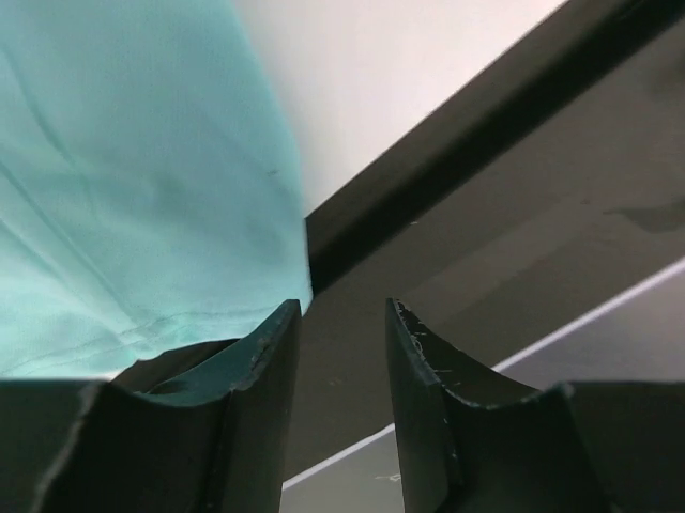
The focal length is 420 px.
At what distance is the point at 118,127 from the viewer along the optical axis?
0.142 metres

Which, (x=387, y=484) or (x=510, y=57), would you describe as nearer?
(x=510, y=57)

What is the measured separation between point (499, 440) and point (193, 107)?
0.443ft

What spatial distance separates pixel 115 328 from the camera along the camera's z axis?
190mm

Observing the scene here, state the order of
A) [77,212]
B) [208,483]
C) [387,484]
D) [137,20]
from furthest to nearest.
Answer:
[387,484] → [77,212] → [137,20] → [208,483]

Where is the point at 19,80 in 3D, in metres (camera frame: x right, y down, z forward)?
(-0.100, -0.054, 0.130)

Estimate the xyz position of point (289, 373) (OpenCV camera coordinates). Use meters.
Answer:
(-0.015, 0.034, 0.121)

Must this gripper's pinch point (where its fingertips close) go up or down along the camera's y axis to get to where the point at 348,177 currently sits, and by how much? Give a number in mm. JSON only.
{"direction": "up", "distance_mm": 49}

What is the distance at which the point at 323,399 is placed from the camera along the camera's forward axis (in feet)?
0.841

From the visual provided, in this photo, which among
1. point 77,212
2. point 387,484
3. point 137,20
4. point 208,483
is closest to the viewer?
point 208,483

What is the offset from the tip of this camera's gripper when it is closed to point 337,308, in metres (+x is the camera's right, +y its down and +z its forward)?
(-0.001, 0.008, 0.064)

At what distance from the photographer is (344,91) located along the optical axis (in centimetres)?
14.9

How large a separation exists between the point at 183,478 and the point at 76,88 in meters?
0.131

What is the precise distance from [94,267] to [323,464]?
21.9cm

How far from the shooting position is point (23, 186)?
0.486 ft

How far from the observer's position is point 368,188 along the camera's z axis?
0.175 metres

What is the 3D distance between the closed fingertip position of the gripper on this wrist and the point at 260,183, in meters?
0.055

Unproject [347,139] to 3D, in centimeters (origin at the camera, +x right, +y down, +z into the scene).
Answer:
(0.2, -4.4, 16.0)

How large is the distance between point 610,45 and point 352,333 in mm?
166

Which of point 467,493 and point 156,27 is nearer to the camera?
point 467,493

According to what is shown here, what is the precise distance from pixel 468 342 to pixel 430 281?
0.054 metres

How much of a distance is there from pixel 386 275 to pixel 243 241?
0.228 ft

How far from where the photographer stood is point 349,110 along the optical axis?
153 mm

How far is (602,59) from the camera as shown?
0.493 ft

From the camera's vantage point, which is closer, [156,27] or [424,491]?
[424,491]

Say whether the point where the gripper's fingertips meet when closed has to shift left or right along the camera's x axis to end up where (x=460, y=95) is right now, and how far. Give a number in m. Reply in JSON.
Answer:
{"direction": "right", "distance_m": 0.045}

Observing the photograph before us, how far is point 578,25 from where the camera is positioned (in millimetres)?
144
